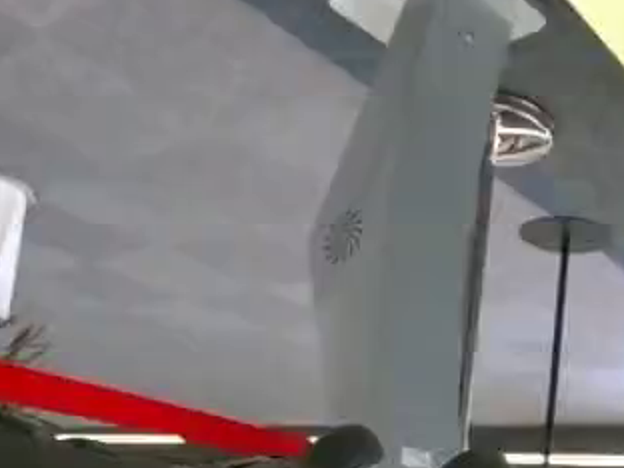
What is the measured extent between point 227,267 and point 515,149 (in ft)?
4.884

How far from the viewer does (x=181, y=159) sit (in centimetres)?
247.0

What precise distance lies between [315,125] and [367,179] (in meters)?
0.778

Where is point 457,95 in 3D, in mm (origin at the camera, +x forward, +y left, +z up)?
(1492, -254, 239)

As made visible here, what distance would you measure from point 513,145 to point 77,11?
992mm

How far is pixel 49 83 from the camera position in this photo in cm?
221.1

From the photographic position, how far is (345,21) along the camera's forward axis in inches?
69.09

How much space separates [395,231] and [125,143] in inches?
50.62

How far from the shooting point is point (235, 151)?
2.379 metres

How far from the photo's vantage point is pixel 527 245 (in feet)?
8.735

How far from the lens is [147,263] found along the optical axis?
3.340m

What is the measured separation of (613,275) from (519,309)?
19.72 inches

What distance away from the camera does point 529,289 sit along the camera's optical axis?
301.3 cm

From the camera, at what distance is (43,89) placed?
88.37 inches

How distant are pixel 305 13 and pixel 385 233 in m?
0.616

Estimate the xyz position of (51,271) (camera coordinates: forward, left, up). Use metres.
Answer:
(3.622, 1.013, -0.155)

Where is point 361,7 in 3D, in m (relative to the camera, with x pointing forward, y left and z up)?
(1.650, -0.098, 0.422)

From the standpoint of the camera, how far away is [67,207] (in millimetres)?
2956
